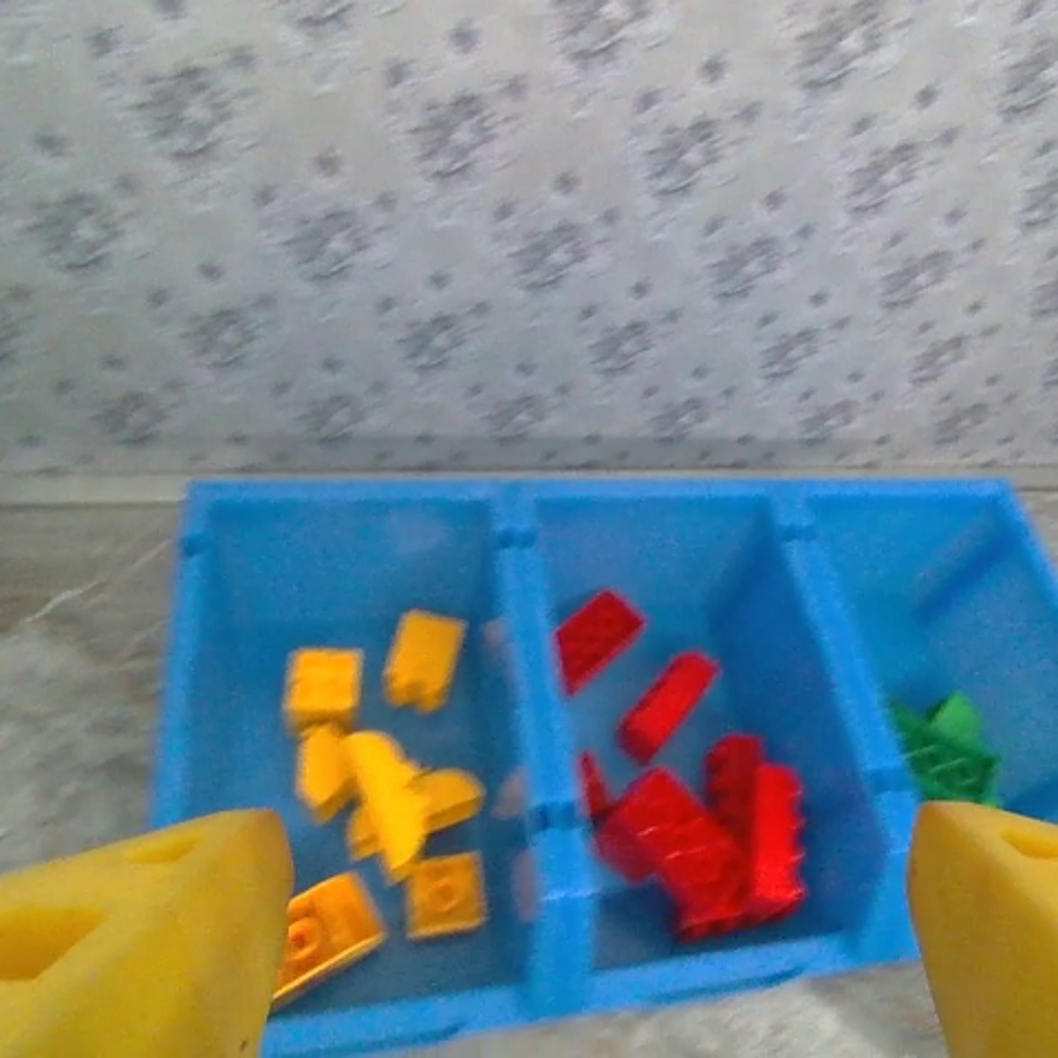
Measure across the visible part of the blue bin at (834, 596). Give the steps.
True span ≈ 24.6 cm
Edge pixels: (664, 481), (669, 1001)
Span in the image = √((669 − 664)² + (1001 − 481)²) = 520 px
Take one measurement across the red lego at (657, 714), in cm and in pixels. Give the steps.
True span ≈ 7.0 cm
Edge pixels: (627, 750), (707, 656)
Span in the image = √((707 − 627)² + (750 − 656)²) = 123 px
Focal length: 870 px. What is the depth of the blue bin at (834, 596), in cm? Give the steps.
Distance from the camera = focal length × true span / span in the image = 870 × 24.6 / 520 = 41.2 cm
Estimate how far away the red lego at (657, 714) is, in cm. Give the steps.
Distance from the camera = focal length × true span / span in the image = 870 × 7.0 / 123 = 49.5 cm
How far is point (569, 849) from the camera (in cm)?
34.0
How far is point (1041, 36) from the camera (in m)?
0.418
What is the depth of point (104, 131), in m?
0.374
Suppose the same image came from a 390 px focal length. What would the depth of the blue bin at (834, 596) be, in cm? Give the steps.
Distance from the camera = focal length × true span / span in the image = 390 × 24.6 / 520 = 18.4 cm
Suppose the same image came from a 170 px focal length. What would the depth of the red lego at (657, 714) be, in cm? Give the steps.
Distance from the camera = focal length × true span / span in the image = 170 × 7.0 / 123 = 9.7 cm
